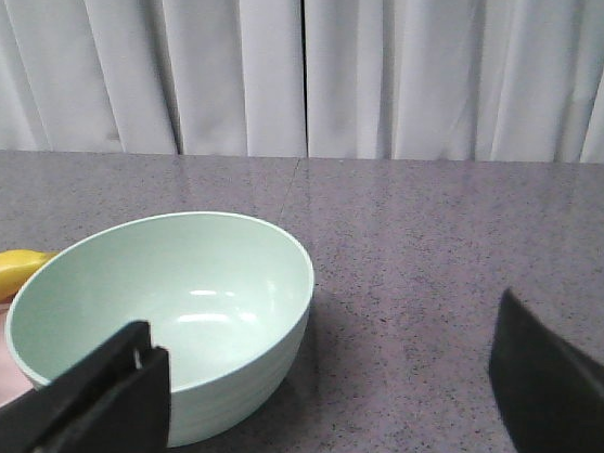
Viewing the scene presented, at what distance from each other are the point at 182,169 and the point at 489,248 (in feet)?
1.42

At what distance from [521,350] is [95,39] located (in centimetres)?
75.5

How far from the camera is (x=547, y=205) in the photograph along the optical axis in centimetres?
64.1

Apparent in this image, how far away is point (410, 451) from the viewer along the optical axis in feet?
1.18

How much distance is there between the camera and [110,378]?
0.09 m

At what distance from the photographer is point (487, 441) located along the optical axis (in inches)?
14.29

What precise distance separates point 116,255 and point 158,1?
43.0 centimetres

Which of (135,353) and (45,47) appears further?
(45,47)

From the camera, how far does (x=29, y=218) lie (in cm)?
65.7

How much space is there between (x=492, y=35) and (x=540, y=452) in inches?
26.52

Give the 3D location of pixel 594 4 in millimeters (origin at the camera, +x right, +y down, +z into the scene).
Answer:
(355, -269, 637)

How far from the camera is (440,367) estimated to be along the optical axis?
0.42 meters

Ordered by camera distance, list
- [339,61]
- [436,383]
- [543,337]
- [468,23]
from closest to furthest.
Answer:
[543,337] → [436,383] → [468,23] → [339,61]

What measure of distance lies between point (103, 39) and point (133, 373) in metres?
0.72

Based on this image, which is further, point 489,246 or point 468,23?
point 468,23

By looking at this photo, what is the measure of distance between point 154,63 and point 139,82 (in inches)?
1.38

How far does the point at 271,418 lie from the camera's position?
15.22 inches

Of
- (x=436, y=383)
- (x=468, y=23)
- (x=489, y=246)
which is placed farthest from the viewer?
(x=468, y=23)

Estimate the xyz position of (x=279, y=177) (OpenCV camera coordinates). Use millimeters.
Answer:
(-31, -68, 736)

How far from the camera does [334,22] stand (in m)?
0.68

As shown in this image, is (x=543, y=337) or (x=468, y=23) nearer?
(x=543, y=337)

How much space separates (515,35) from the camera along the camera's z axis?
65.7 cm

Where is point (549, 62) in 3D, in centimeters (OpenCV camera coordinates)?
(31.5, -20.9, 67.1)
